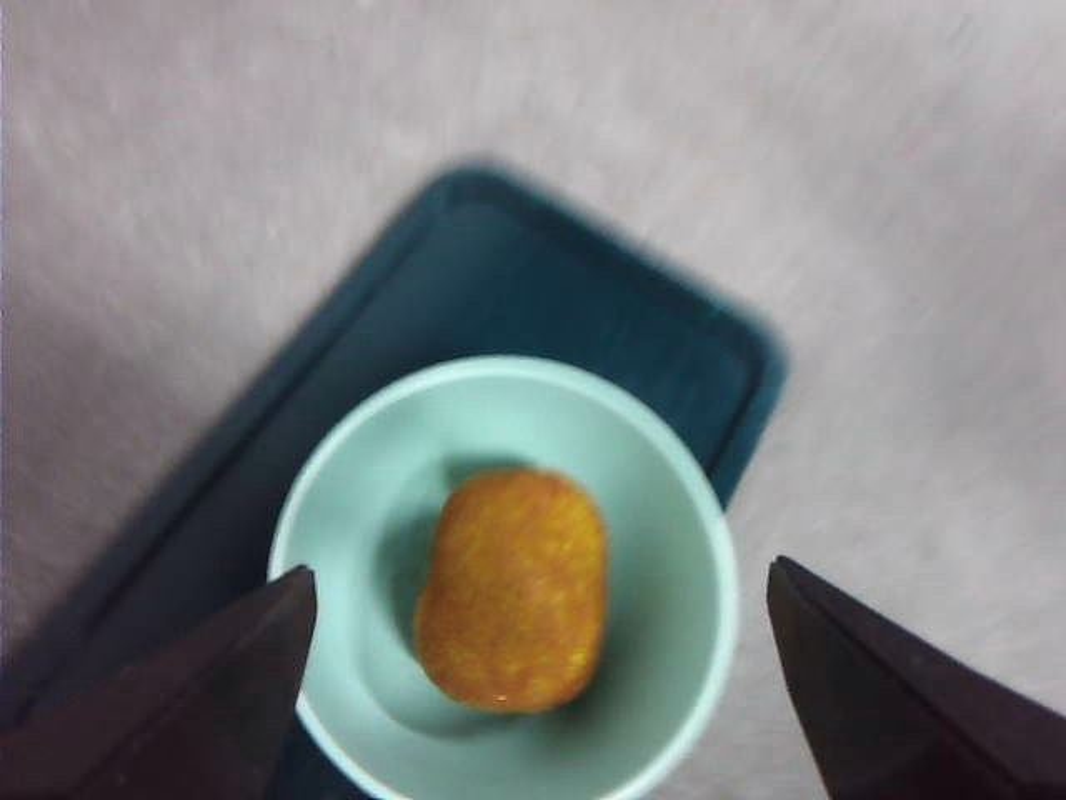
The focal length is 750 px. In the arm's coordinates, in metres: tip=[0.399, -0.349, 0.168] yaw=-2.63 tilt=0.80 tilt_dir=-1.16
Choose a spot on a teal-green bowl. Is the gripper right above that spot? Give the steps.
Teal-green bowl: pixel (665, 502)
Where the gripper would land: (517, 651)
Offset right in the picture: about 0.044 m
Offset up in the picture: about 0.044 m
Picture right, in the arm's axes = (cos(yaw), sin(yaw)) = (cos(-2.63), sin(-2.63)) = (-0.872, -0.490)
Picture up, in the arm's axes = (-sin(yaw), cos(yaw)) = (0.490, -0.872)
Move = offset right * picture right + offset up * picture up = 0.044 * (-0.872, -0.490) + 0.044 * (0.490, -0.872) = (-0.017, -0.060) m
Goal = tip + move = (0.399, -0.349) + (-0.017, -0.060) = (0.382, -0.409) m
Distance to move = sqrt((-0.017)^2 + (-0.060)^2) = 0.062 m
Lined up (within 0.02 m)? 0.062 >= 0.02, so no
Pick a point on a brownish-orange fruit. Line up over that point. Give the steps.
Brownish-orange fruit: pixel (508, 587)
Where the gripper would land: (517, 651)
Offset right in the picture: about -0.002 m
Offset up in the picture: about 0.016 m
Picture right, in the arm's axes = (cos(yaw), sin(yaw)) = (cos(-2.63), sin(-2.63)) = (-0.872, -0.490)
Picture up, in the arm's axes = (-sin(yaw), cos(yaw)) = (0.490, -0.872)
Move = offset right * picture right + offset up * picture up = -0.002 * (-0.872, -0.490) + 0.016 * (0.490, -0.872) = (0.010, -0.013) m
Goal = tip + move = (0.399, -0.349) + (0.010, -0.013) = (0.409, -0.362) m
Distance to move = sqrt(0.010^2 + (-0.013)^2) = 0.016 m
Already lined up (within 0.02 m)? 0.016 < 0.02, so yes
